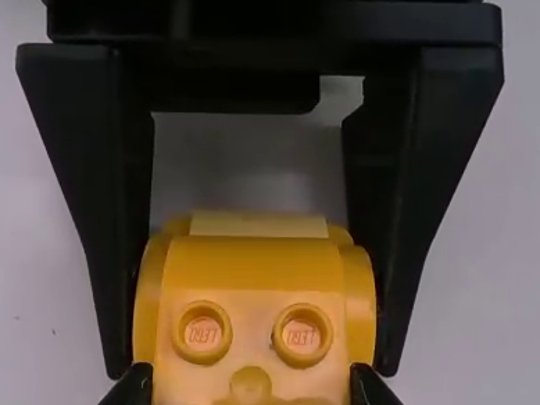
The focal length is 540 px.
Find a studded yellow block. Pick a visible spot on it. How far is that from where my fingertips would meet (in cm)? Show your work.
Where the fingertips would meet: pixel (245, 396), depth ≈ 9.5 cm
Studded yellow block: pixel (250, 340), depth ≈ 9.0 cm
Forward = object depth − fingertip depth = 9.0 − 9.5 = -0.5 cm
Right of the fingertips ≈ 0.1 cm
Down from the fingertips ≈ -1.1 cm
Straight-line distance = √(forward² + right² + down²) = √((-0.5)² + 0.1² + (-1.1)²) = 1.2 cm
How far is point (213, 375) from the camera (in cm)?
8.8
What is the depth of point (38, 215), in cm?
16.5
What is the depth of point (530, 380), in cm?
14.5
